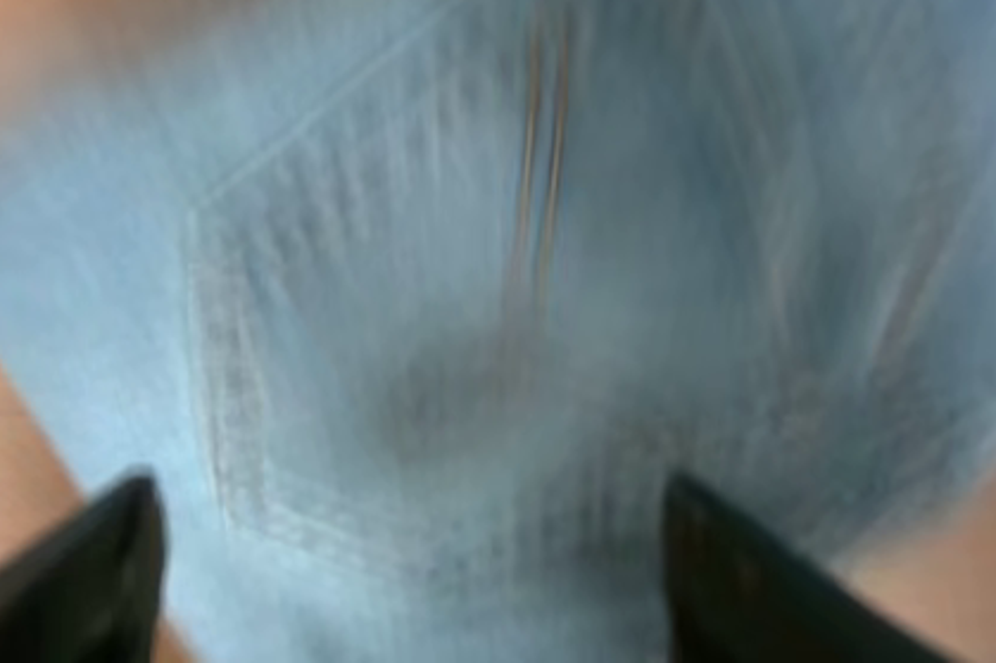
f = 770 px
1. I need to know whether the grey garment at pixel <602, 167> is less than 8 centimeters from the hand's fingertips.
nope
